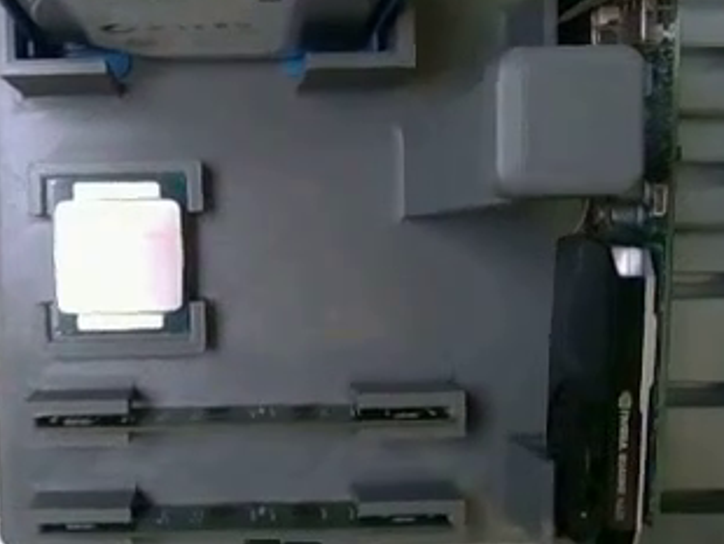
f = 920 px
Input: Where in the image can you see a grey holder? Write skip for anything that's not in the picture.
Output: x=330, y=307
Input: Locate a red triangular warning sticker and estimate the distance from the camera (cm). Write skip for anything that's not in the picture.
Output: skip
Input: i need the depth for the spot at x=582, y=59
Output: 18.8 centimetres.
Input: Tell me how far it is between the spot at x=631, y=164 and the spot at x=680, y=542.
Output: 21.6 centimetres.
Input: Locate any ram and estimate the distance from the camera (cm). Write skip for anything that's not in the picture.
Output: x=248, y=414, 31.4 centimetres
